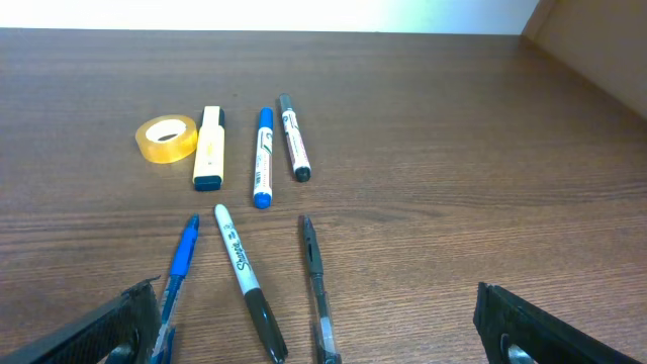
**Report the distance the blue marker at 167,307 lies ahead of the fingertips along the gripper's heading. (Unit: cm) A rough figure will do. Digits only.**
9

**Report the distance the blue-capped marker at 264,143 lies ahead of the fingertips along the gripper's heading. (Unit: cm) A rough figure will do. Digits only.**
24

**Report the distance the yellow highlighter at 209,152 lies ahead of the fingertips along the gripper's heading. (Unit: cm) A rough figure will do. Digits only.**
22

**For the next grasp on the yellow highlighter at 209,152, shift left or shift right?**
left

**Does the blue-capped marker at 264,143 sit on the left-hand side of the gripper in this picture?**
Yes

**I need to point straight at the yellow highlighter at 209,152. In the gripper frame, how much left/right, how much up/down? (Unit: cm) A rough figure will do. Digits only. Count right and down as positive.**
[-11, 3]

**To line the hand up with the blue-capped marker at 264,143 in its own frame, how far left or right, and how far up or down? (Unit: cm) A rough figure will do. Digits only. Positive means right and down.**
[-6, 3]

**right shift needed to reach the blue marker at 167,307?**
No

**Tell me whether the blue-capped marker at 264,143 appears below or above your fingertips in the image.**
Above

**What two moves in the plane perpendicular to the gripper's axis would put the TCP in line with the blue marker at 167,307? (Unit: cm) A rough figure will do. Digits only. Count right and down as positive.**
[-10, 10]

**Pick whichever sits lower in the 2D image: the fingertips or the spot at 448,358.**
The spot at 448,358

